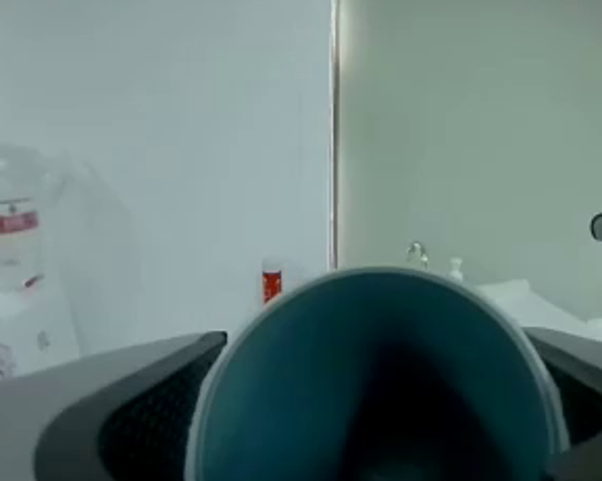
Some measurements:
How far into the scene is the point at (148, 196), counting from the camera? around 1.072 meters
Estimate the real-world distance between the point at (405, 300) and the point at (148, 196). around 1.144 meters
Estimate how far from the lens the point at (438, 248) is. around 1.158 meters
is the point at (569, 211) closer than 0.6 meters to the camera no
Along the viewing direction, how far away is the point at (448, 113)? around 1.038 meters
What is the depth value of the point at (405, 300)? around 0.083 meters
